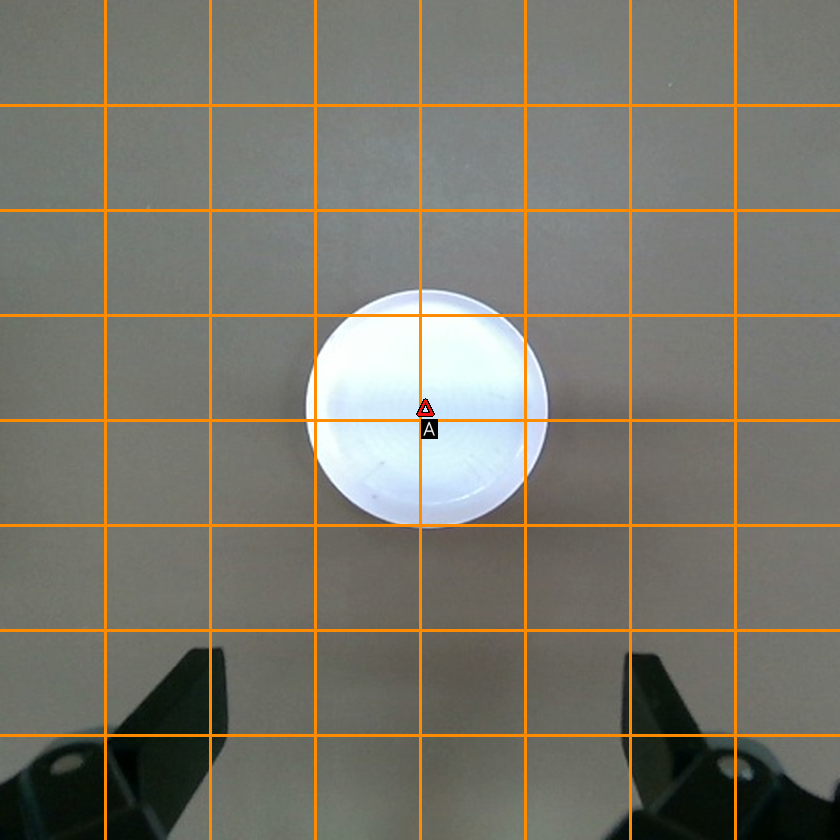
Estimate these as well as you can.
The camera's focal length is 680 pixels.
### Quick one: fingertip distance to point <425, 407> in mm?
371 millimetres.

